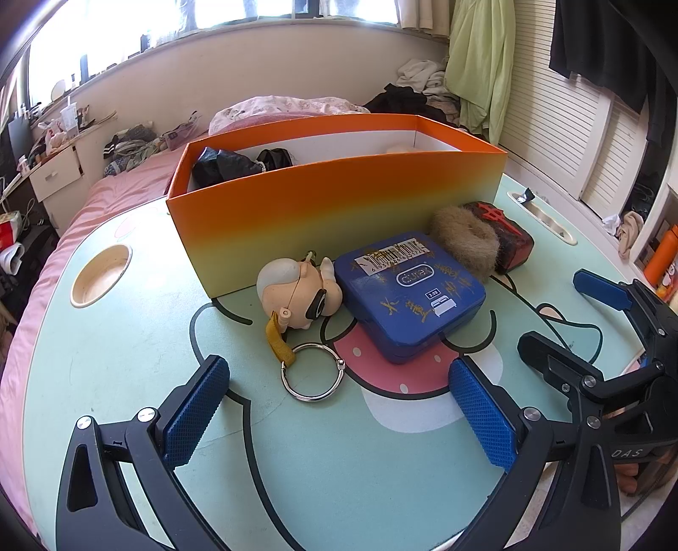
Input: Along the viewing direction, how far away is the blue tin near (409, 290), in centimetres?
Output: About 12.1 centimetres from the camera.
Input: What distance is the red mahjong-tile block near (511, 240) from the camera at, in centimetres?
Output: Roughly 14.6 centimetres from the viewpoint.
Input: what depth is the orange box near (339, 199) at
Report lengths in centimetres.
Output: Estimated at 12.9 centimetres.
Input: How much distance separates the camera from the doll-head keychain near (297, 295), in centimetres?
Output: I'd estimate 11.1 centimetres.
